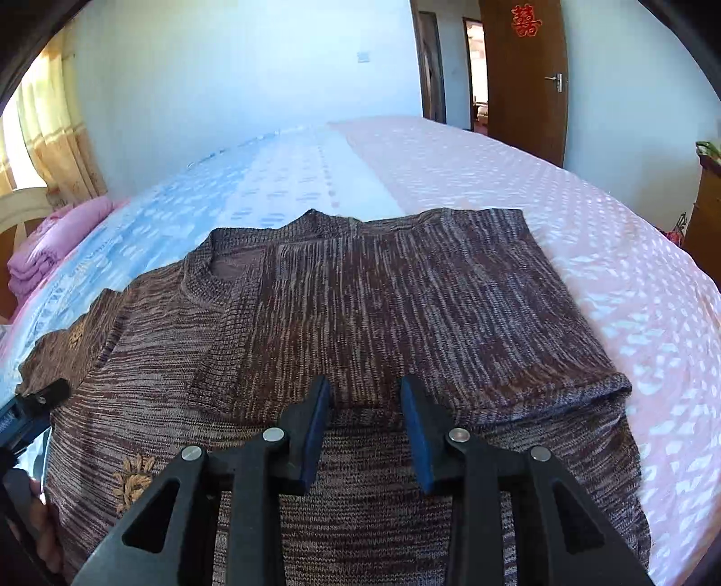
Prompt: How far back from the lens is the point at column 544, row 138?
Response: 1427 millimeters

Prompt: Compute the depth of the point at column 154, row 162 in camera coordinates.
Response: 1394 millimeters

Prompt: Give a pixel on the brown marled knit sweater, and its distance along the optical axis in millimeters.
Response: column 360, row 315, 149 millimeters

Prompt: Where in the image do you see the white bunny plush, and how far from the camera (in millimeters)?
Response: not in frame

